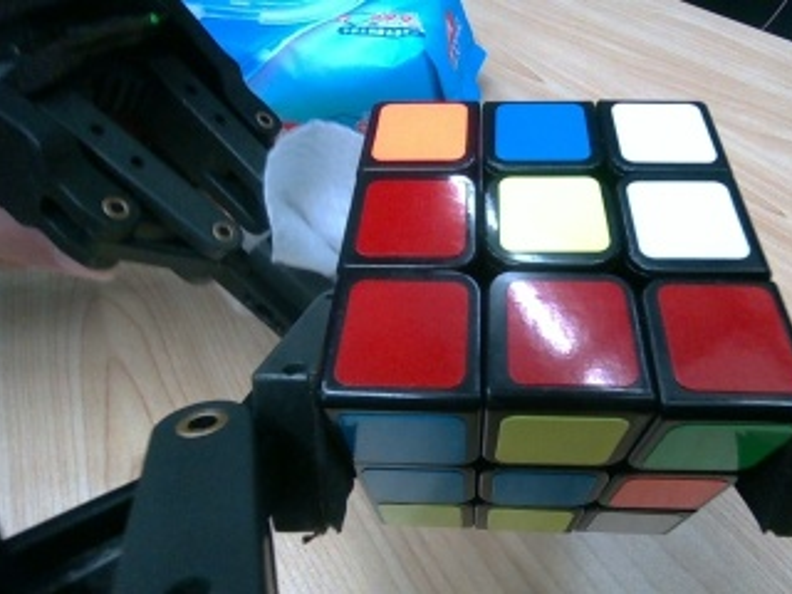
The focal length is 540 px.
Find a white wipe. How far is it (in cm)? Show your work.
Pixel: (313, 162)
Endpoints: (292, 266), (320, 123)
Apparent span = sqrt((320 - 292)**2 + (266 - 123)**2) = 146 px
True span ~ 3.3 cm
Depth = focal length * true span / apparent span = 540 * 3.3 / 146 = 12.2 cm
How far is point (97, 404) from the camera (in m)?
0.187
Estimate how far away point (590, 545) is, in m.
0.154
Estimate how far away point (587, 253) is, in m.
0.063
